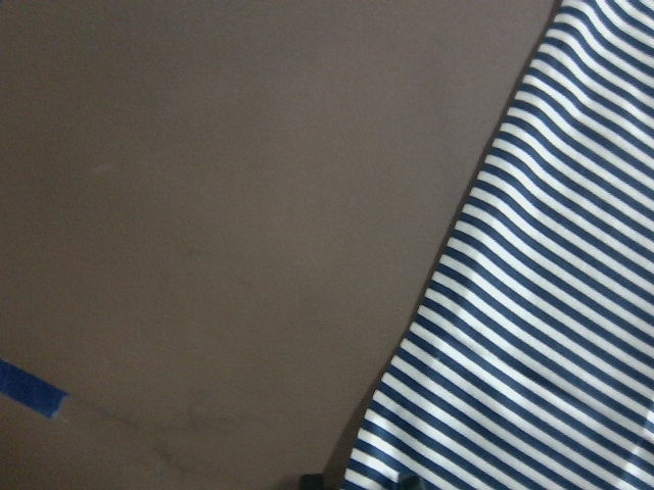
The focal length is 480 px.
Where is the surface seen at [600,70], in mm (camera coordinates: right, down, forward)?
(98, -64, 170)

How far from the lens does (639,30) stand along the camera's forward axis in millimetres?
171

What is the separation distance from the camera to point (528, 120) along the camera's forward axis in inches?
6.52

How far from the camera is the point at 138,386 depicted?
0.527 ft

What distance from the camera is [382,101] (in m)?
0.168

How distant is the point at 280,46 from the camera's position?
0.170 metres

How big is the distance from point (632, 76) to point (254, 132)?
5.38 inches

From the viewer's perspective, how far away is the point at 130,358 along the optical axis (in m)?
0.162

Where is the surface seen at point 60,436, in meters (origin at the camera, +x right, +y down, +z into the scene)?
(-0.090, 0.064, 0.159)

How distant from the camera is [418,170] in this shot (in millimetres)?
166

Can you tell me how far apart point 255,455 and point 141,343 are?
5.4 cm

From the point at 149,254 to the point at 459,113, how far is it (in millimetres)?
119

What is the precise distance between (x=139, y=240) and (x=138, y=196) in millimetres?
15

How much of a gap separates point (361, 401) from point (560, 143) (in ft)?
0.374

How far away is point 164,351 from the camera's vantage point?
0.162 metres

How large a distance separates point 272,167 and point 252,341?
61 millimetres

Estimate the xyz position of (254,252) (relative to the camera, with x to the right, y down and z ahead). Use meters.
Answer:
(-0.025, 0.002, 0.164)

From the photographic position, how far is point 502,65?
0.556ft
